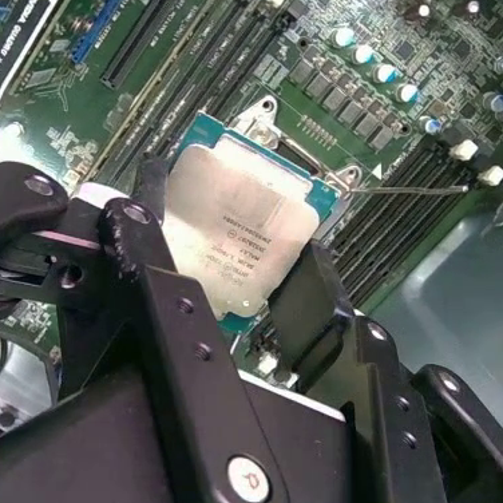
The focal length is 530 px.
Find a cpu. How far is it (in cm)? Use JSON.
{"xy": [238, 230], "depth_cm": 14.3}
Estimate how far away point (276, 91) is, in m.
0.26
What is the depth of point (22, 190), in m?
0.10
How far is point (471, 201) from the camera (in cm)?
27.5
